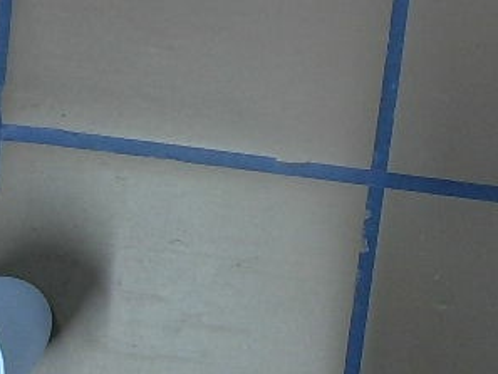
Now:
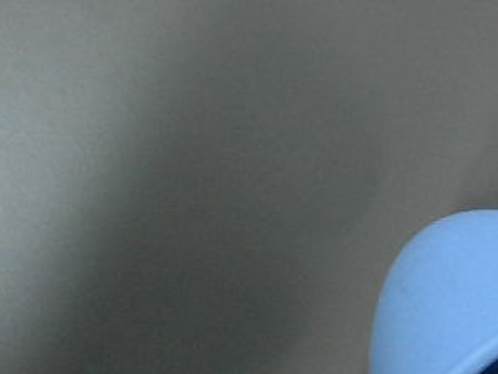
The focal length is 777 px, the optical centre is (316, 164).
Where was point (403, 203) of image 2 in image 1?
out of view
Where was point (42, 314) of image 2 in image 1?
out of view
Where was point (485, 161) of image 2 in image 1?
out of view
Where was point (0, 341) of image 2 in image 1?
out of view
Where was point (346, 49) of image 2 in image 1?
out of view
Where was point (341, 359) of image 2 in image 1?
out of view
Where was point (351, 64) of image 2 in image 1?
out of view
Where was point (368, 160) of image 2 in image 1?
out of view
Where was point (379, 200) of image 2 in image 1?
out of view
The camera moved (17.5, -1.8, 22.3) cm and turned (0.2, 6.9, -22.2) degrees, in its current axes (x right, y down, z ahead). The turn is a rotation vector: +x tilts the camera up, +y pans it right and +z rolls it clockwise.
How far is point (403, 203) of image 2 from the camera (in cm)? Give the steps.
Same point in image 1: out of view, so can't triangulate
Depth by eye: about 27.6 cm
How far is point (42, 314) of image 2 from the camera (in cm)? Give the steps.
Same point in image 1: out of view, so can't triangulate
Depth by eye: about 26.8 cm
